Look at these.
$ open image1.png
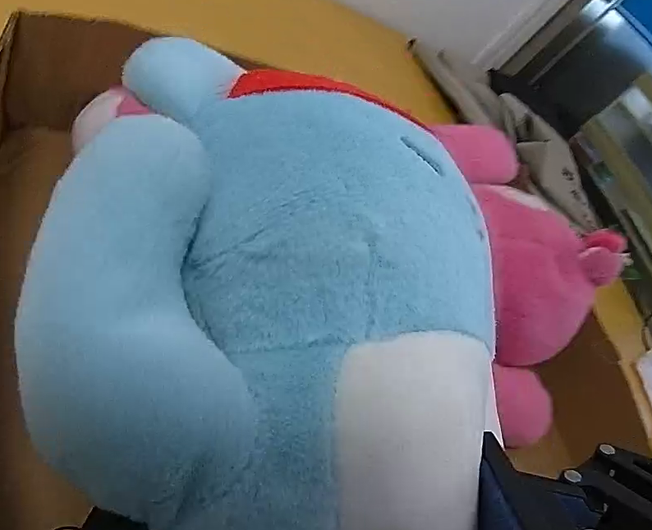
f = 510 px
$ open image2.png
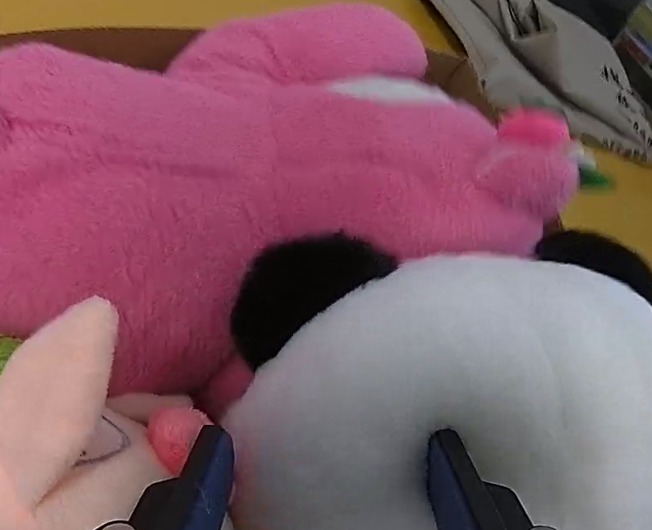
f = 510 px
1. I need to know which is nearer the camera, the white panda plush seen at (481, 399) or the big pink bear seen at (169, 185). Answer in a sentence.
That would be the white panda plush.
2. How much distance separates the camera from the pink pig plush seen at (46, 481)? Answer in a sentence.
It's 3.4 inches away.
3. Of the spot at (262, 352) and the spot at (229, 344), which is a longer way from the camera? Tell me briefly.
Farther: the spot at (229, 344)
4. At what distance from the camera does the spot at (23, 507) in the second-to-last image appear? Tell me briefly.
Around 5.9 inches.
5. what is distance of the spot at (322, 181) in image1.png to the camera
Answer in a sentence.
The camera is 3.3 inches from the spot at (322, 181) in image1.png.
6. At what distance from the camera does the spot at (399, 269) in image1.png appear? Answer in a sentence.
That's 3.2 inches.
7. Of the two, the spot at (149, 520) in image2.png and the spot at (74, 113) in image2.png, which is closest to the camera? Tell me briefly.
the spot at (149, 520) in image2.png
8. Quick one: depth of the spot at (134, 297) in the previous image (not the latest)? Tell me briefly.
Around 2.7 inches.
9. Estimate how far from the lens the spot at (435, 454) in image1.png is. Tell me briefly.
Depth: 2.9 inches.
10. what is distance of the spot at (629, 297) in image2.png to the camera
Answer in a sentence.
The camera is 4.9 inches from the spot at (629, 297) in image2.png.
